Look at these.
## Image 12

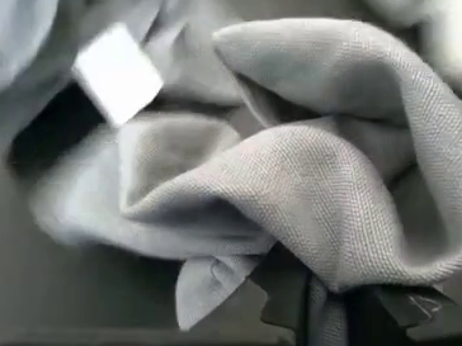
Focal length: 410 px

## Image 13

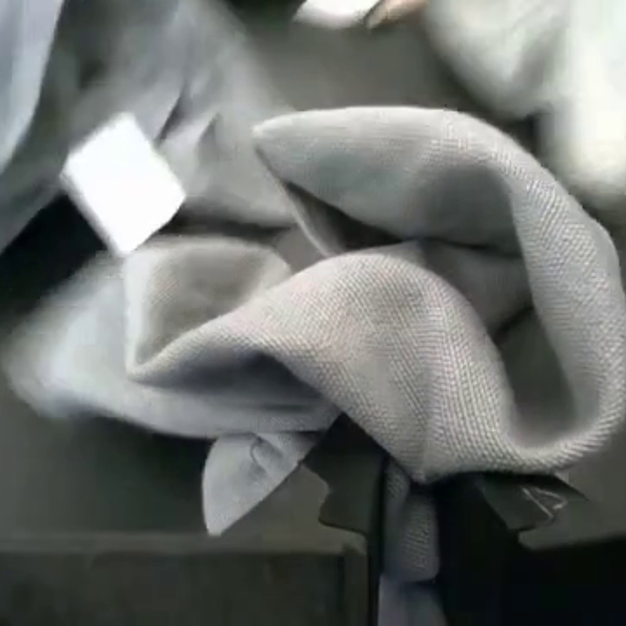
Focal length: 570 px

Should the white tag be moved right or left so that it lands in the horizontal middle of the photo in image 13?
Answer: right
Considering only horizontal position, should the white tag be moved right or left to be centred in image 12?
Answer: right
